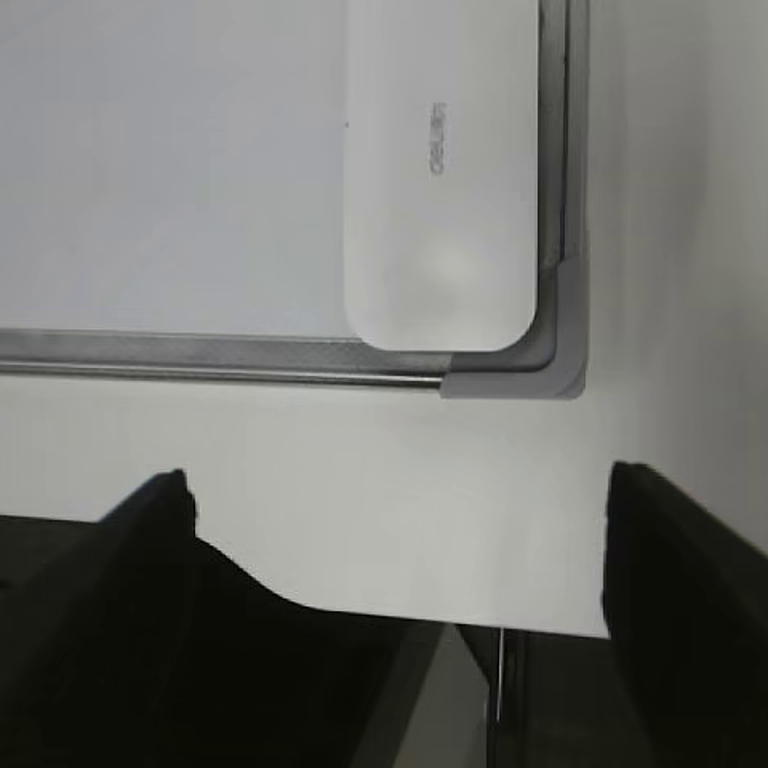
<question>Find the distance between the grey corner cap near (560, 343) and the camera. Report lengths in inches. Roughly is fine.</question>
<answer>11 inches</answer>
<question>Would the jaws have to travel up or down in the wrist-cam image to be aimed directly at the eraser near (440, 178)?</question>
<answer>up</answer>
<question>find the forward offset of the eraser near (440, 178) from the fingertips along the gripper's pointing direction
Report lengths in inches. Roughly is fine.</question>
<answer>7 inches</answer>
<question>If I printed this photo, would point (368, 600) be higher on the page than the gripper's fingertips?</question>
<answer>no</answer>
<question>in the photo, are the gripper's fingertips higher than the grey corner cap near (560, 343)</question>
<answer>no</answer>
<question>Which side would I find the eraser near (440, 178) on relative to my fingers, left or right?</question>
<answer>right</answer>
